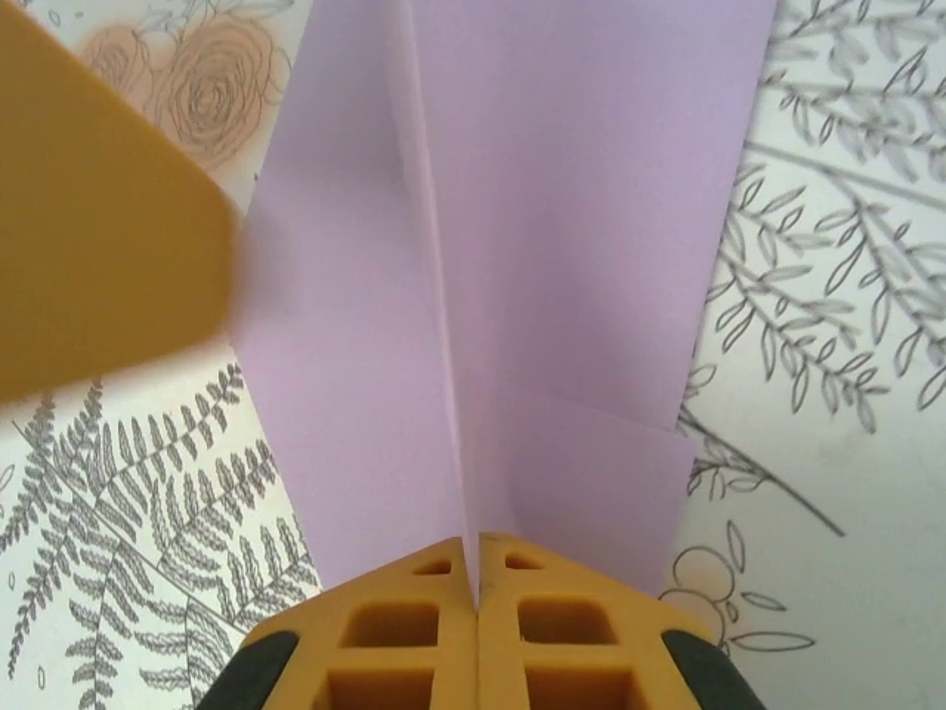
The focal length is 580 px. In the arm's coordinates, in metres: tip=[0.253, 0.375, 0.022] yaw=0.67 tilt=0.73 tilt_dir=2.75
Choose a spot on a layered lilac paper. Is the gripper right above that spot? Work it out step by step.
Layered lilac paper: at (488, 213)
Spot straight below the gripper: (495, 558)
Error right in the image ~ 0.001 m
Error up in the image ~ 0.062 m
Image right, in the arm's axes = (cos(yaw), sin(yaw)) = (cos(0.67), sin(0.67)) = (0.784, 0.621)
Image up, in the arm's axes = (-sin(yaw), cos(yaw)) = (-0.621, 0.784)
Move = error right * image right + error up * image up = 0.001 * (0.784, 0.621) + 0.062 * (-0.621, 0.784) = (-0.038, 0.049) m
New position = tip + move = (0.253, 0.375) + (-0.038, 0.049) = (0.215, 0.424) m
Distance to move = sqrt((-0.038)**2 + 0.049**2) = 0.062 m
Lined up (within 0.02 m)? 0.062 >= 0.02, so no
